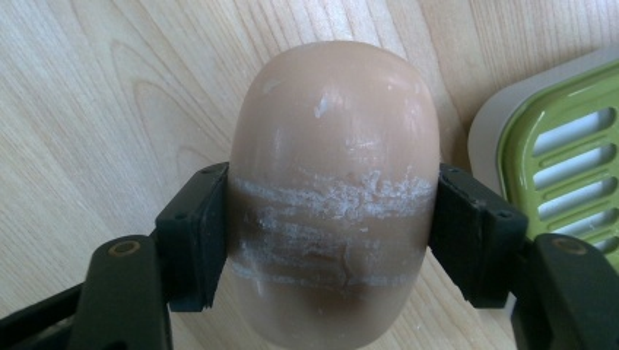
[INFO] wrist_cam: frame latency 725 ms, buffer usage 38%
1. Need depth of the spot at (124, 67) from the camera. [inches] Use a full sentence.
From the lens, the spot at (124, 67) is about 5 inches away.
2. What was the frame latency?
725 ms
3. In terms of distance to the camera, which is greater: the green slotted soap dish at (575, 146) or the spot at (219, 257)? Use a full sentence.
In terms of distance to the camera, between the green slotted soap dish at (575, 146) and the spot at (219, 257) the larger belongs to the green slotted soap dish at (575, 146).
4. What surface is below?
A light wood-grain surface
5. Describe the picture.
A black two-fingered gripper holds a smooth, rounded tan object with whitish marks above a pale wood-grain surface, with a green slotted dish at the right.
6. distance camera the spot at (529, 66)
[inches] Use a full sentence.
From the lens, the spot at (529, 66) is about 5 inches away.
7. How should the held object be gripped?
Hold it firmly but gently by both sides, as its smooth rounded surface could slip.
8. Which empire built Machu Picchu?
The Inca Empire
